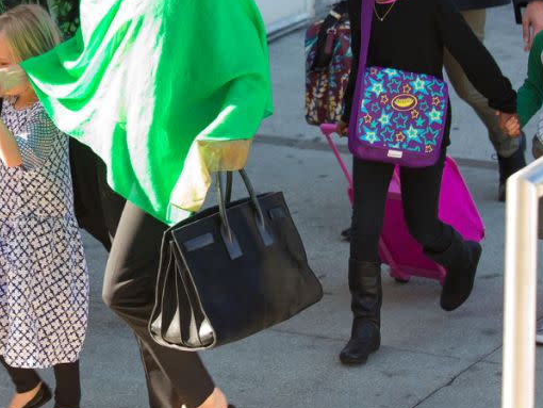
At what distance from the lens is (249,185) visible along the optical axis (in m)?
4.25

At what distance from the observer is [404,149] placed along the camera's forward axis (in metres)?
5.38

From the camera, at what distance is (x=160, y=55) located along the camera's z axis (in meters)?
4.29

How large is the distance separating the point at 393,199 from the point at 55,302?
1.67m

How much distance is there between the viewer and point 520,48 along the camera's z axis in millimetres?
9534

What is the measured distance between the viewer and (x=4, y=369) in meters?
5.27

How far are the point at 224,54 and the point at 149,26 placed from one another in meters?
0.21

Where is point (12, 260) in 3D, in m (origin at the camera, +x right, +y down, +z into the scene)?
(-0.75, 0.16, 4.85)

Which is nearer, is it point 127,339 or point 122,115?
point 122,115

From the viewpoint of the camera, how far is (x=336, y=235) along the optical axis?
6.76 meters

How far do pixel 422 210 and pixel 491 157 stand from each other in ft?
7.27

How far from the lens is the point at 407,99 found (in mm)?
5390

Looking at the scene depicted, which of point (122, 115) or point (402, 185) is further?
point (402, 185)

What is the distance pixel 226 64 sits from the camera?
4291 mm

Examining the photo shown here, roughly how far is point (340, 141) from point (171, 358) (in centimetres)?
350

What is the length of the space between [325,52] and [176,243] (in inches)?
75.3

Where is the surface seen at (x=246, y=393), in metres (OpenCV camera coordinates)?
(-0.08, 0.59, 5.24)

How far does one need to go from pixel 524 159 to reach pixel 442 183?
118cm

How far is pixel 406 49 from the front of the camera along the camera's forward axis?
5.38 m

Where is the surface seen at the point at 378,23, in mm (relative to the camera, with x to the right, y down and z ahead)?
(344, -579, 5408)
